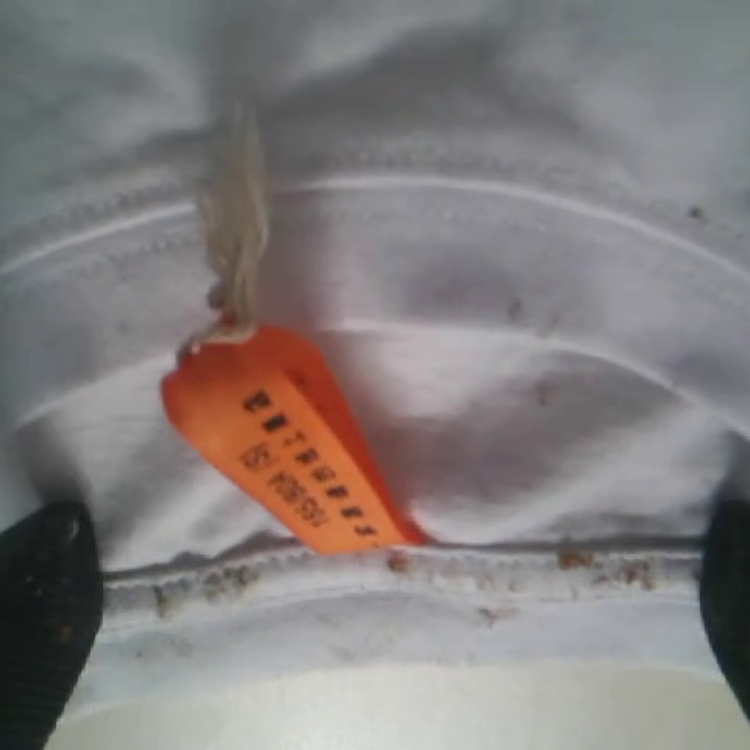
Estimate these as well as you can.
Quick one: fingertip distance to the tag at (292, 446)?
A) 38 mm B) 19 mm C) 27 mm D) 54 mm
A) 38 mm
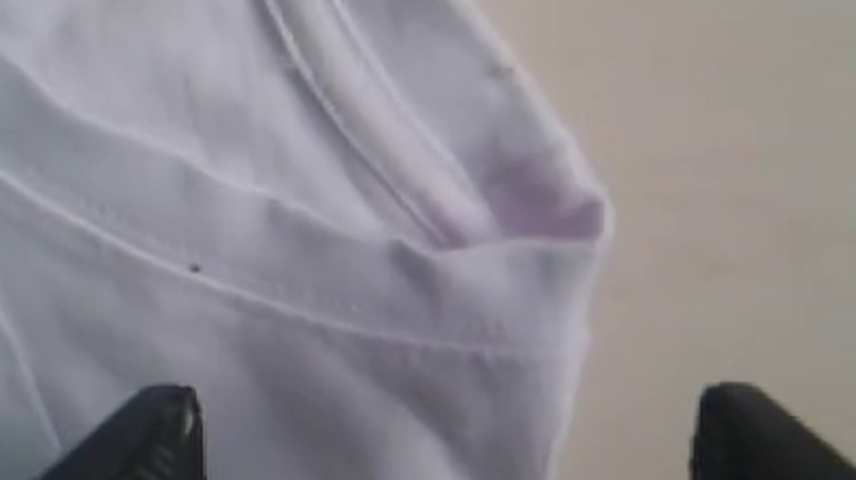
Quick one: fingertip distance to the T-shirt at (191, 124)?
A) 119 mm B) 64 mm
B) 64 mm
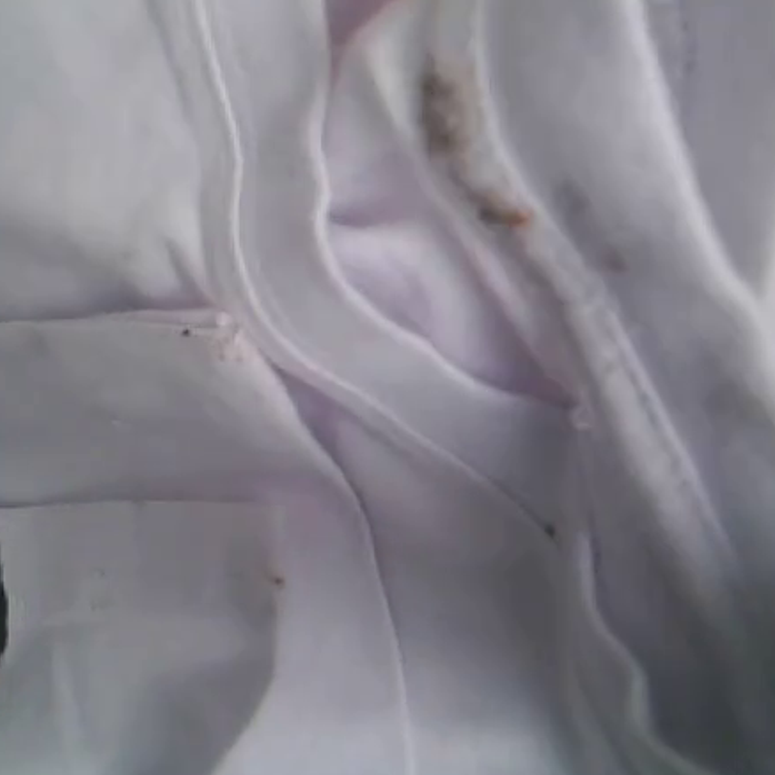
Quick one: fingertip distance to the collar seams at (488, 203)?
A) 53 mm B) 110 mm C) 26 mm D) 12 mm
A) 53 mm
